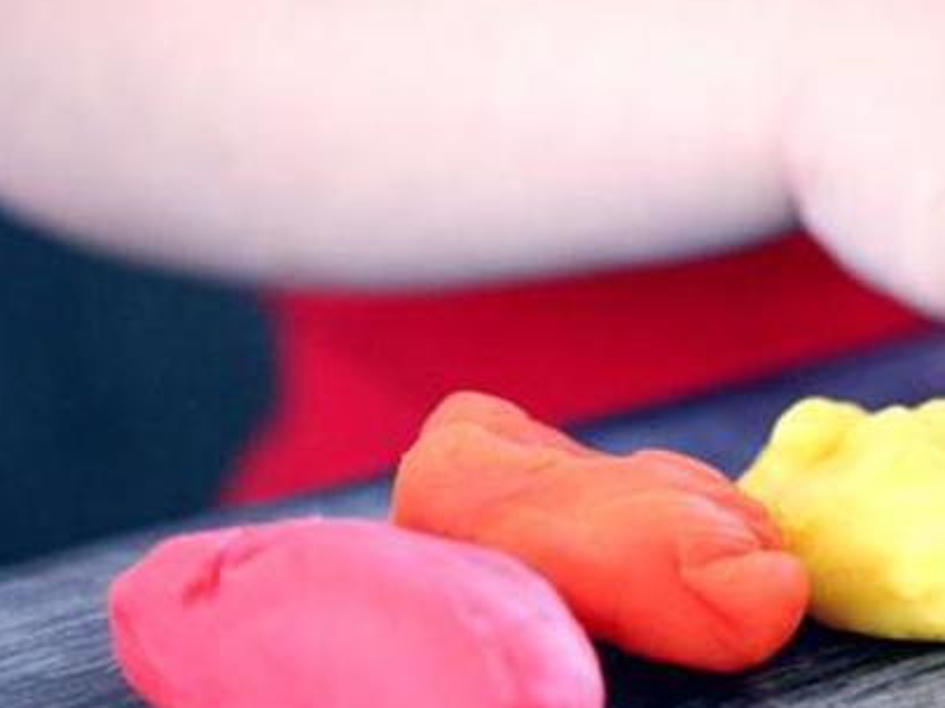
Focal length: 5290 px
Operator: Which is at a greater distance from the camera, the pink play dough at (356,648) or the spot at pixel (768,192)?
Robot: spot at pixel (768,192)
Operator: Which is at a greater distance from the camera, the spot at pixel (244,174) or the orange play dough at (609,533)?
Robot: spot at pixel (244,174)
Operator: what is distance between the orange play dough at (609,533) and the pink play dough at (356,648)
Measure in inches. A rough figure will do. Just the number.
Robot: 2
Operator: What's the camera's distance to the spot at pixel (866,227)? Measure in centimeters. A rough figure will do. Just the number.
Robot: 84
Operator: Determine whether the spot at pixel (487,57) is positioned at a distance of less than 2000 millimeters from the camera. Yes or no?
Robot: yes
